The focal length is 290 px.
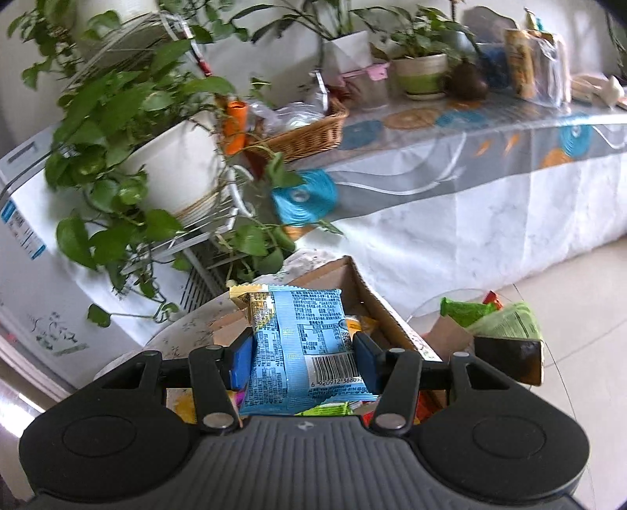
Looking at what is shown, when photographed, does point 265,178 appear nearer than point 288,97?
Yes

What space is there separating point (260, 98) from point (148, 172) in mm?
226

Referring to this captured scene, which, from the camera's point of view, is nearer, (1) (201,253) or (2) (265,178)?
(2) (265,178)

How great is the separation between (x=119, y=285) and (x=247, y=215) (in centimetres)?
25.2

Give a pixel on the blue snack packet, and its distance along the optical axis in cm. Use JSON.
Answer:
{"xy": [302, 345], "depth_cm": 12.6}

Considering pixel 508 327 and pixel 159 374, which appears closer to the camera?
pixel 159 374

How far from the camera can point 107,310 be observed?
44.3 centimetres

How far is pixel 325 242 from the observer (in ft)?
1.703

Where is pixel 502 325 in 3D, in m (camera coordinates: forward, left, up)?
(0.407, -0.338, -0.098)

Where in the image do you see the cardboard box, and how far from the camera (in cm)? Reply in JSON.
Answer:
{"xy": [376, 306], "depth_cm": 31.9}

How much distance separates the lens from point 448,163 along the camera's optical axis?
412 mm

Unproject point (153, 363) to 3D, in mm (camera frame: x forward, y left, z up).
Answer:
(79, 47, -30)

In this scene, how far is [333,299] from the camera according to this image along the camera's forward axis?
0.473 ft

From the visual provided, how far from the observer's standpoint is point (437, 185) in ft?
1.447

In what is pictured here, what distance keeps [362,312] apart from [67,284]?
19.32 inches

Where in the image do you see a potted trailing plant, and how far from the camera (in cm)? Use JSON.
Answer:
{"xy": [173, 165], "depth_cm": 37.0}

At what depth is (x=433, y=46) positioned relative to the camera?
40.8 cm

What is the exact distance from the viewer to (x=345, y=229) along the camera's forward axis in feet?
1.645

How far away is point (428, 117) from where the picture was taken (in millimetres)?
463

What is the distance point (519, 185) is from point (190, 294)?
79.5 cm
